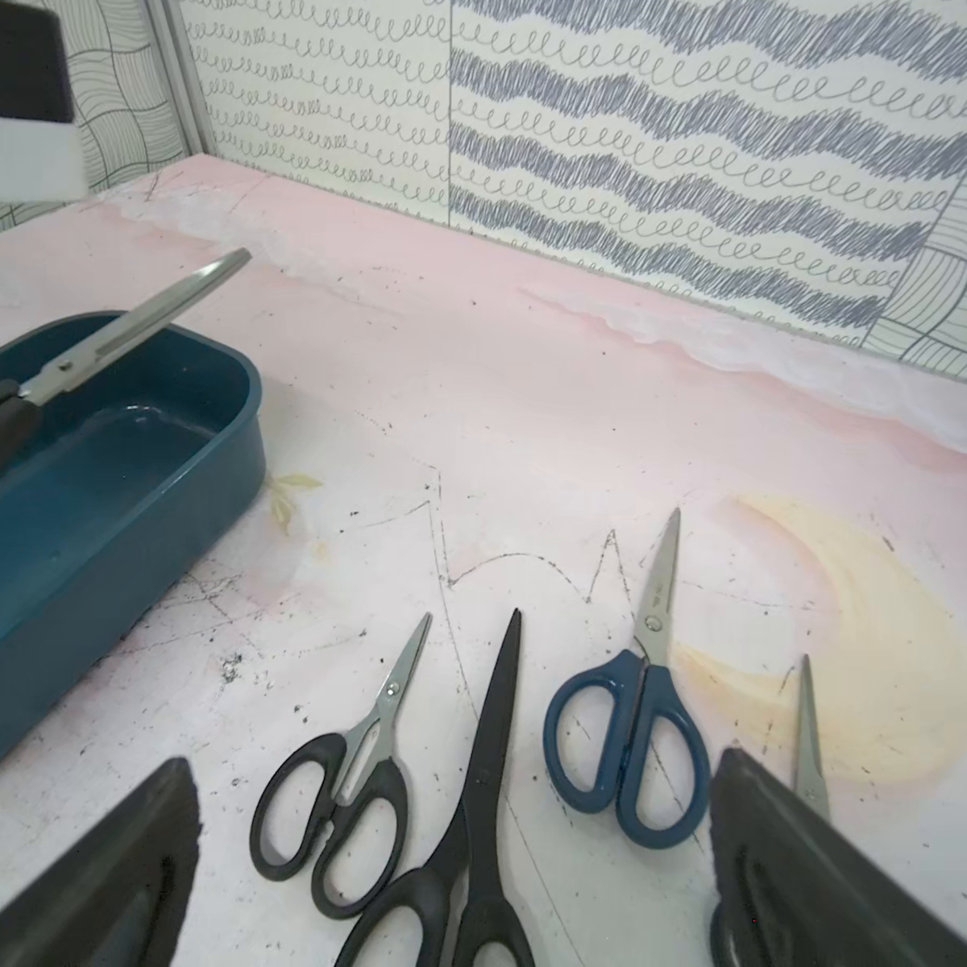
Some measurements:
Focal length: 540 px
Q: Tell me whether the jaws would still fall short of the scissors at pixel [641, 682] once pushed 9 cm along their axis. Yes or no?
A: yes
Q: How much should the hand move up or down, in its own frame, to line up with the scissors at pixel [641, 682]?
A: down by 10.3 cm
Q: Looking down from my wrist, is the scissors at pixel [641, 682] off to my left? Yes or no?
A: no
